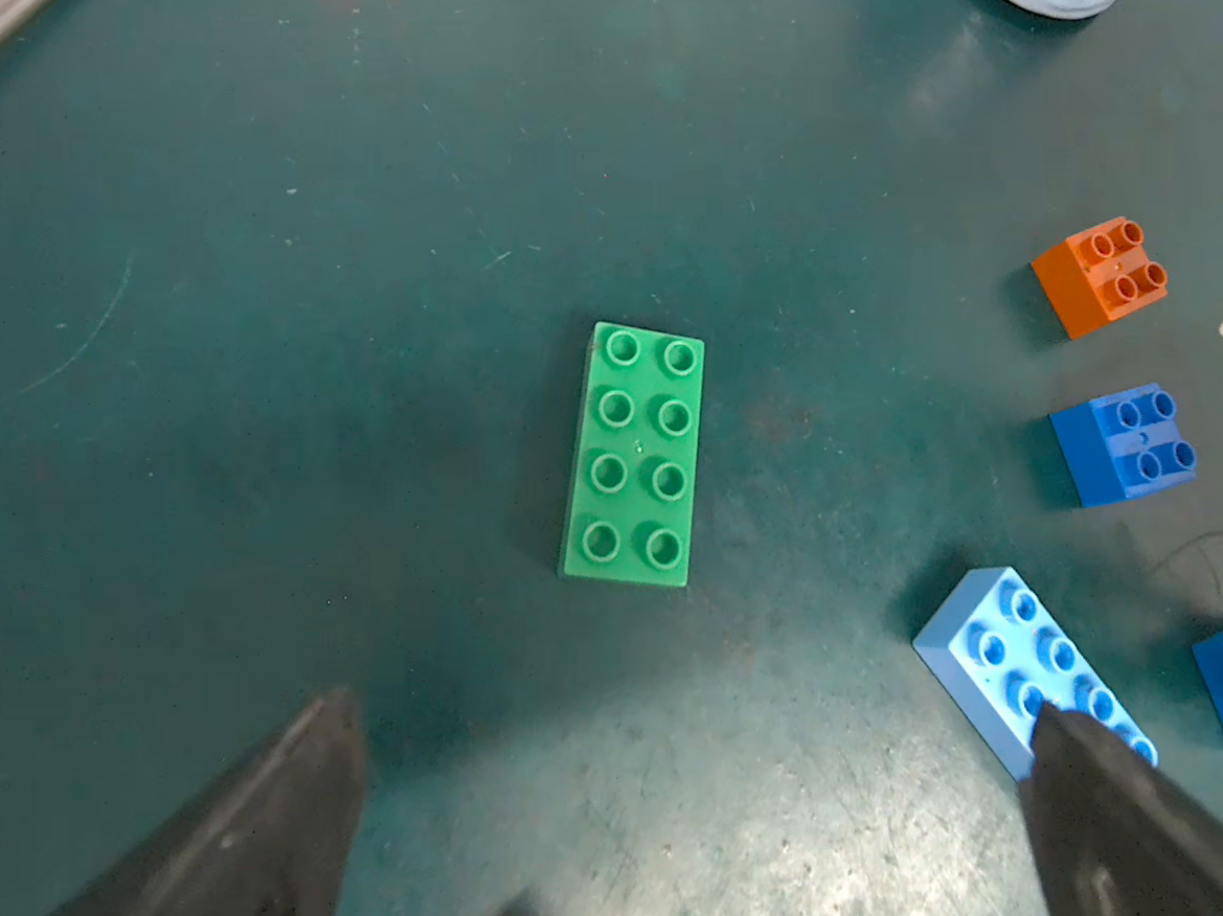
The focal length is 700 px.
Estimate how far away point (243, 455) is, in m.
0.177
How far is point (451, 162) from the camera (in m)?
0.216
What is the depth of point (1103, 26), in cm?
31.5
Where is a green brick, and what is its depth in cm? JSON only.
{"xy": [638, 401], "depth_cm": 19.1}
